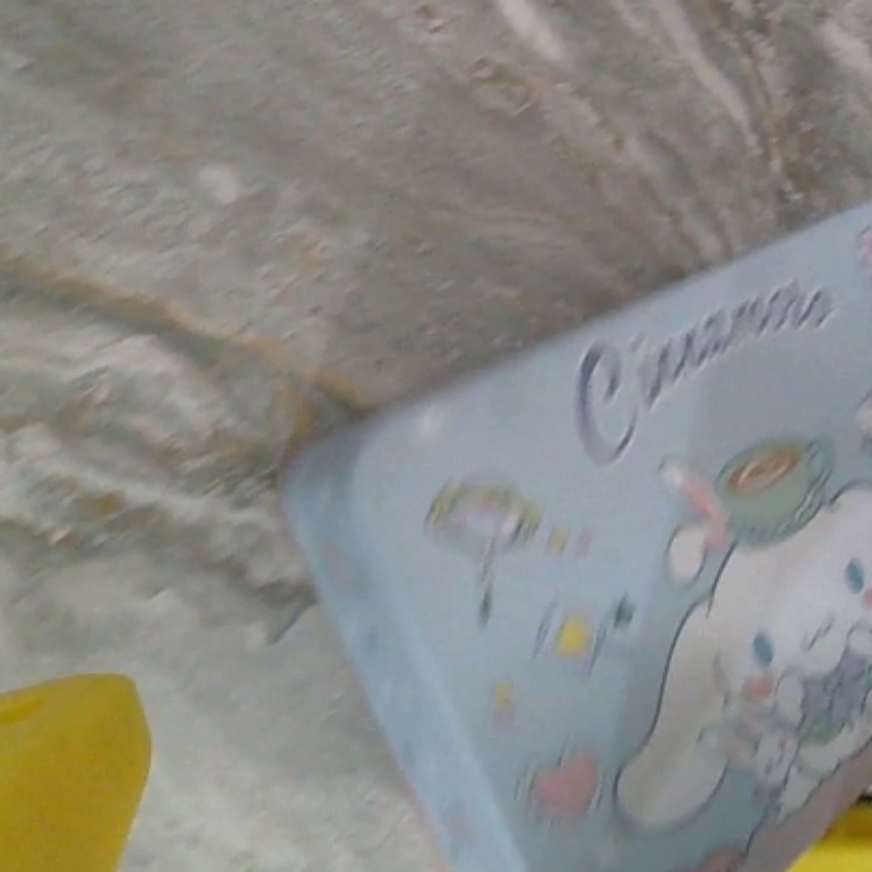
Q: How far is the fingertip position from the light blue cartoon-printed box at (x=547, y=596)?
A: about 7.3cm
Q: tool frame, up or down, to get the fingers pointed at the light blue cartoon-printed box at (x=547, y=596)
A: down
